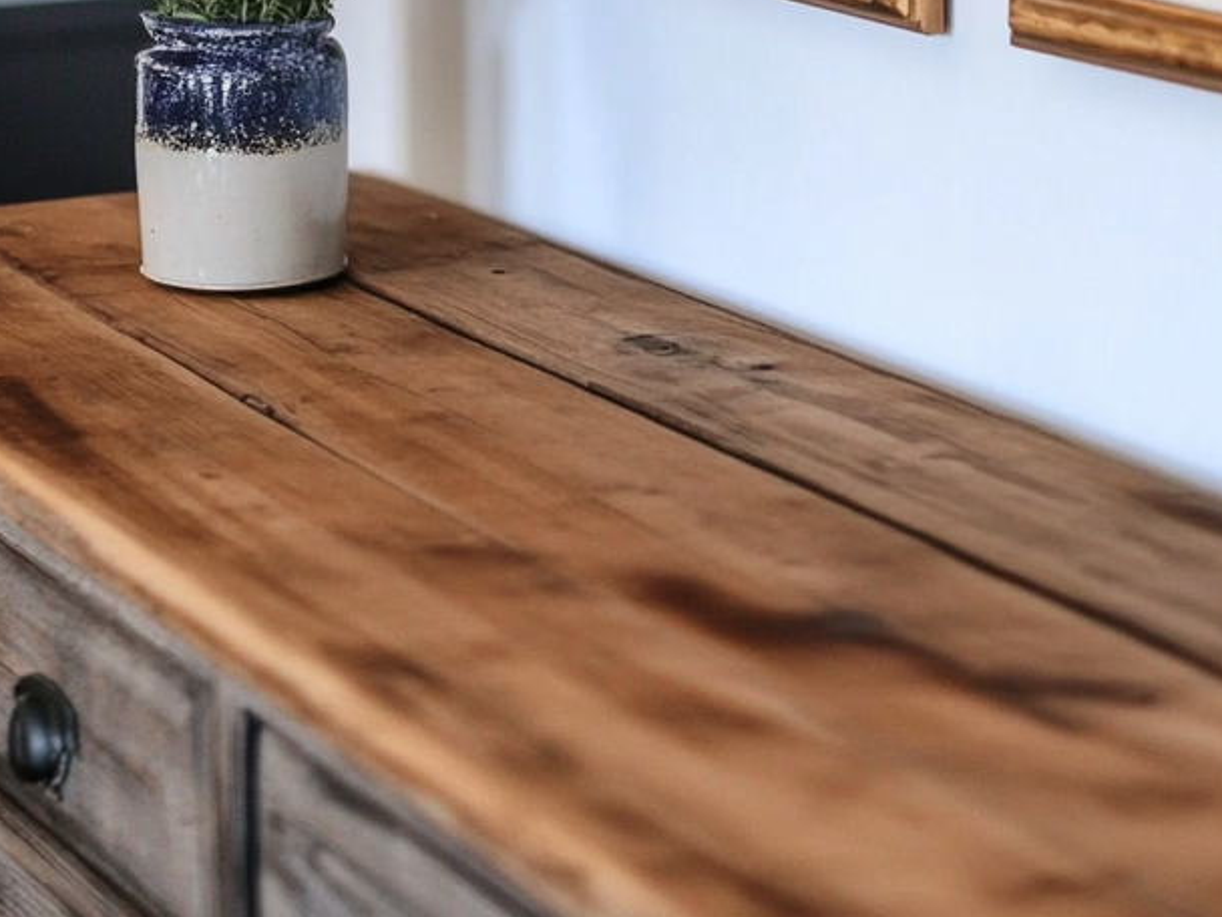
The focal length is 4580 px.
- width check, the ceramic vase at [240, 153] vs 0.08 m: is it wider
Return a boolean.
= true
- Estimate the camera's range to the ceramic vase at [240, 153]. I need it in m. Leave out the unit.
= 2.39
